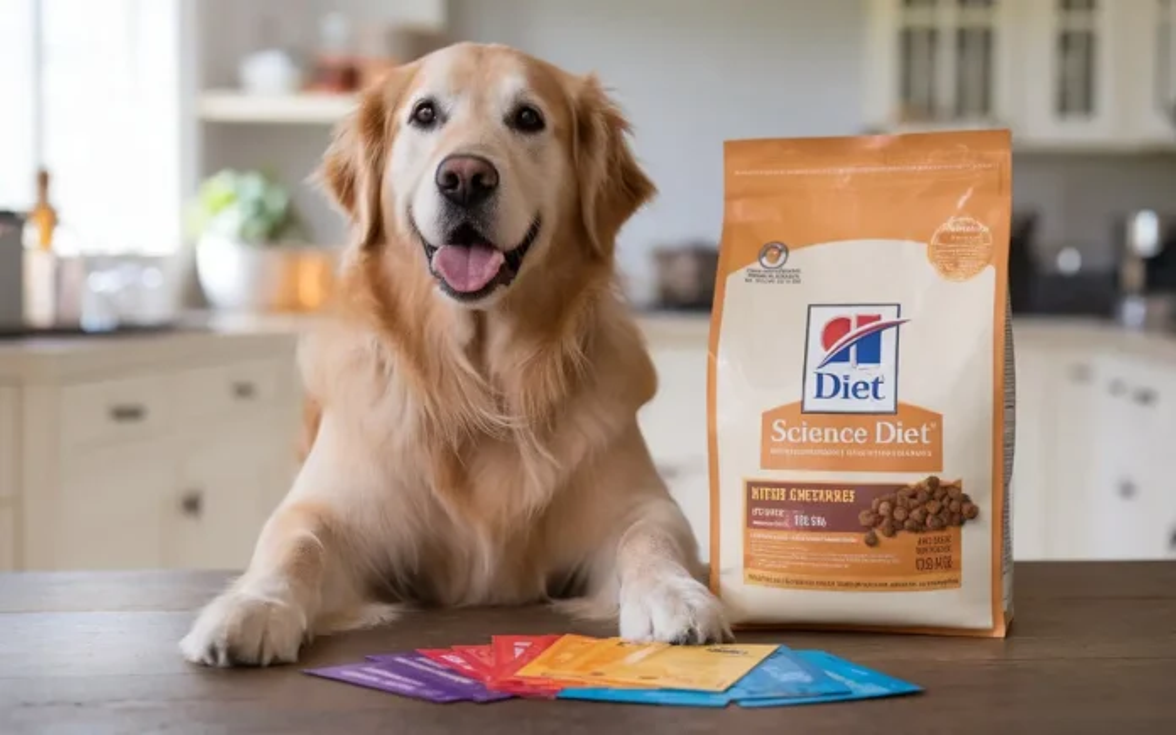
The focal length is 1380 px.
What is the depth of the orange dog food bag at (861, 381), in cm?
103.1
